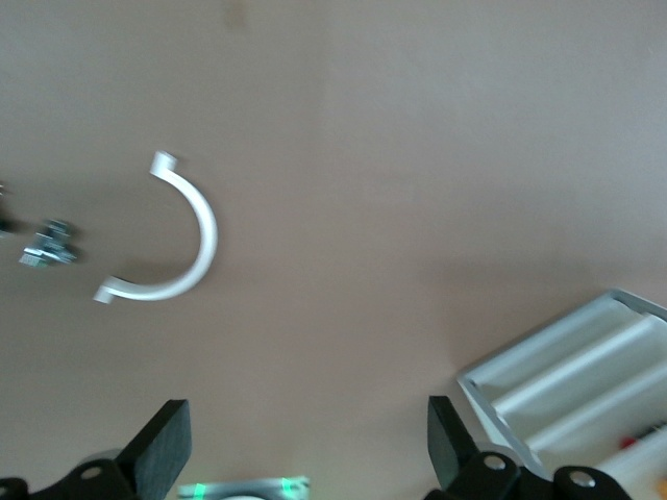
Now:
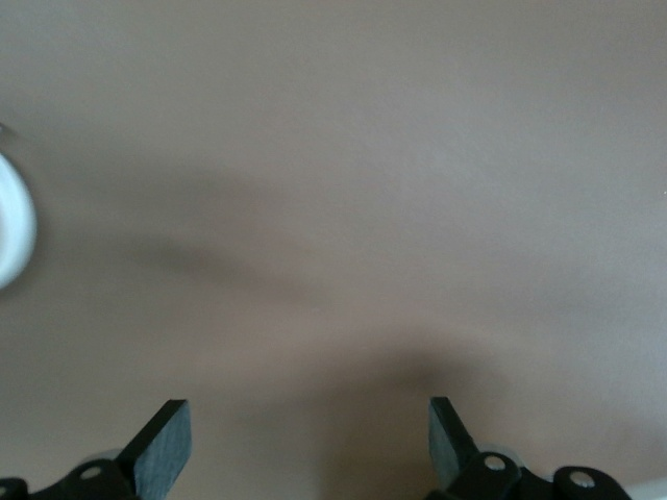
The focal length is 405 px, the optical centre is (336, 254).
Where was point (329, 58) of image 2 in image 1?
[384, 28]
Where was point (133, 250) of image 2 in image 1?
[284, 213]
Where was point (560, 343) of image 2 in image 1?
[599, 186]
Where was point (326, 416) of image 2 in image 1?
[444, 290]
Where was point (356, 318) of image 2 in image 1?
[448, 213]
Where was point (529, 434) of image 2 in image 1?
[592, 261]
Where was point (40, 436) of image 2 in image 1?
[255, 363]
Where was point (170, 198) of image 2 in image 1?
[299, 167]
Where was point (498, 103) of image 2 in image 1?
[513, 19]
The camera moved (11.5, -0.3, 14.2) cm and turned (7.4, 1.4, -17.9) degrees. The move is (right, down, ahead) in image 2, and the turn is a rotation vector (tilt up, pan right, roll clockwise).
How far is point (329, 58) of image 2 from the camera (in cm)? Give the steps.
Match in image 1: (384, 28)
Lens distortion: small
Without the rotation = (384, 28) rotated by (-7.4, -1.4, 17.9) degrees = (427, 114)
Shift in x = 427 − 329 = 98 px
Pixels from centre = 427 − 336 = 91 px
Depth = (focal length × move right − pixels from centre × move ahead) ÷ shift = (405 × 11.5 − 91 × 14.2) ÷ 98 = (4657.5 − 1292.2) ÷ 98 = 3365.3 ÷ 98 = 34.3 cm
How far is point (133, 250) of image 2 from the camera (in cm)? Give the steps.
Match in image 1: (284, 213)
Lens distortion: small
Without the rotation = (284, 213) rotated by (-7.4, -1.4, 17.9) degrees = (281, 249)
Shift in x = 281 − 133 = 148 px
Pixels from centre = 281 − 336 = -55 px
Depth = (focal length × move right − pixels from centre × move ahead) ÷ shift = (405 × 11.5 − (-55) × 14.2) ÷ 148 = (4657.5 − (-781)) ÷ 148 = 5438.5 ÷ 148 = 36.7 cm
